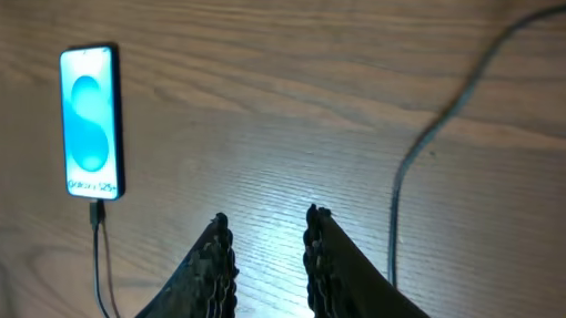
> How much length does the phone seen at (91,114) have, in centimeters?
About 15.9 centimetres, I think.
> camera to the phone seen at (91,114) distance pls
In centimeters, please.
Roughly 37.2 centimetres.
